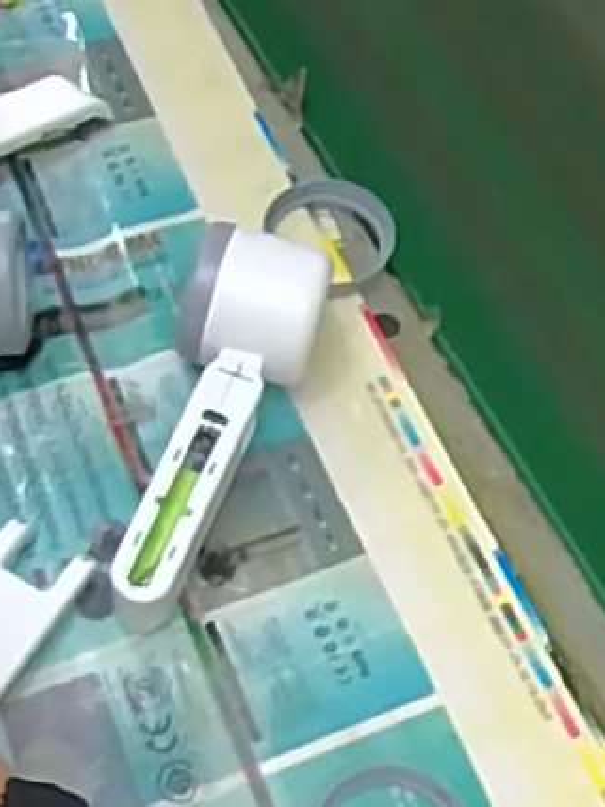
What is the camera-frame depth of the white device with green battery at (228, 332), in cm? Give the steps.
Edge pixels: (266, 231), (154, 605)
Physical size parallel to the image plane ≈ 15.4 cm
Apparent size = √((266 - 154)² + (605 - 231)²) = 390 px
Focal length ≈ 1150 px
Depth = focal length · physical size / apparent size = 1150 · 15.4 / 390 = 45.4 cm
